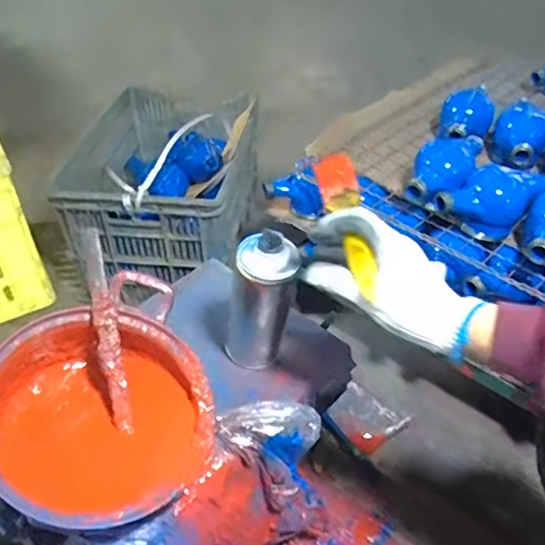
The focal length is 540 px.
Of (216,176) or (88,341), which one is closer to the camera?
(88,341)

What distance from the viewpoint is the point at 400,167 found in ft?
2.965

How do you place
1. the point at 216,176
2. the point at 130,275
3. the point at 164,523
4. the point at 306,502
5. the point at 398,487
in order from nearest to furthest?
the point at 164,523 < the point at 130,275 < the point at 306,502 < the point at 398,487 < the point at 216,176

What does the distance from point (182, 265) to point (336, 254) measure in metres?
0.544

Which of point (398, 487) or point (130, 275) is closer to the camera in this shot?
point (130, 275)

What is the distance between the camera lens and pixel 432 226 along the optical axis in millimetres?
774

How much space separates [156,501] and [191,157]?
83.4cm

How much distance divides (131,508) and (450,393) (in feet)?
2.079

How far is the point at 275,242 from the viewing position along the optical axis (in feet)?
1.754

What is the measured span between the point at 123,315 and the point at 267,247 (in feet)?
0.528

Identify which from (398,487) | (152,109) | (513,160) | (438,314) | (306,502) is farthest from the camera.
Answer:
(152,109)

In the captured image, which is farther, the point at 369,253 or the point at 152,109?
the point at 152,109

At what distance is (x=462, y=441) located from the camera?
86.4 centimetres

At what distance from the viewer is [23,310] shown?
1080mm

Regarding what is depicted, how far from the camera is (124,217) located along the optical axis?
3.129 ft

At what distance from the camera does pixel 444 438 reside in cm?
86.7

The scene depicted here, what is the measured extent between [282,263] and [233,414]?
0.540 feet

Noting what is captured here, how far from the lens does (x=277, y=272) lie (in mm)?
522

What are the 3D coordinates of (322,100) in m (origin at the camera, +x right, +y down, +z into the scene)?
(0.173, -0.596, 1.878)

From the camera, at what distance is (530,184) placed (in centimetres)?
75.2

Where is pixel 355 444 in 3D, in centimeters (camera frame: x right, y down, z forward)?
(12.7, 26.2, 82.9)

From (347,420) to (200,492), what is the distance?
1.362 feet

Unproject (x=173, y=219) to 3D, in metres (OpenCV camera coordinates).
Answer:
(-0.173, -0.093, 0.951)
